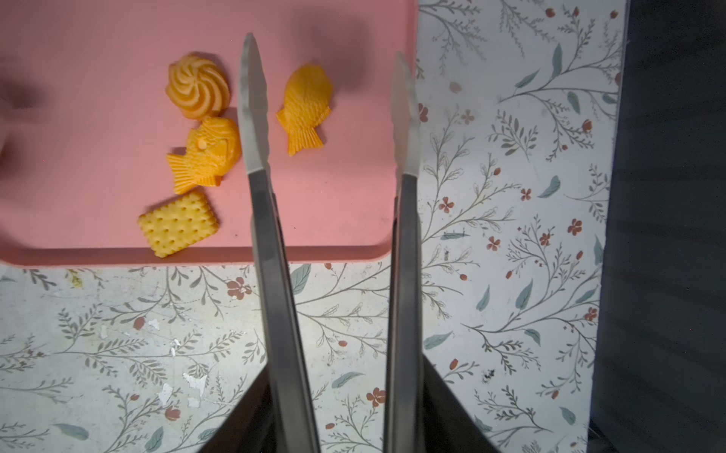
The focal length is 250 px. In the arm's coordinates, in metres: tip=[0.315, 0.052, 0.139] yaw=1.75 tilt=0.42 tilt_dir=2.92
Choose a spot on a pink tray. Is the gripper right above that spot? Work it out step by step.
Pink tray: at (117, 39)
Spot straight below the gripper: (327, 272)
Error right in the image ≈ -0.146 m
Error up in the image ≈ 0.160 m
Image right, in the arm's axes = (cos(yaw), sin(yaw)) = (cos(1.75), sin(1.75)) = (-0.178, 0.984)
Image up, in the arm's axes = (-sin(yaw), cos(yaw)) = (-0.984, -0.178)
Move = error right × image right + error up × image up = -0.146 × (-0.178, 0.984) + 0.160 × (-0.984, -0.178) = (-0.131, -0.172) m
Goal = tip + move = (0.315, 0.052) + (-0.131, -0.172) = (0.184, -0.120) m
Length of the move = √((-0.131)² + (-0.172)²) = 0.216 m
Lined up (within 0.02 m)? 0.216 ≥ 0.02, so no
